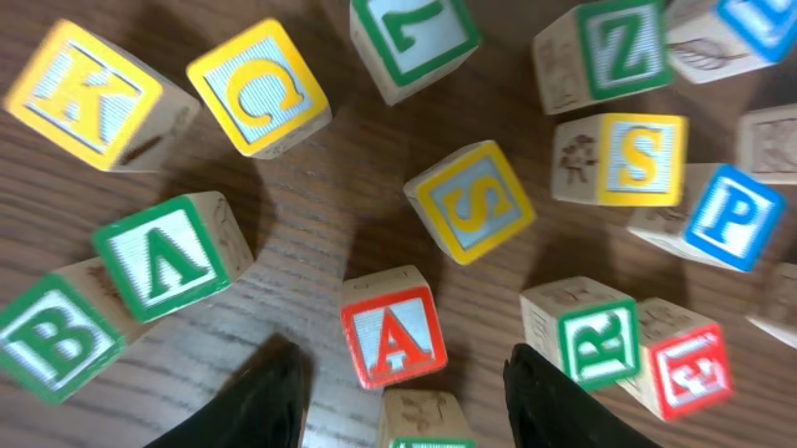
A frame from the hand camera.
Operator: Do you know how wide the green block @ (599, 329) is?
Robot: 28 mm.
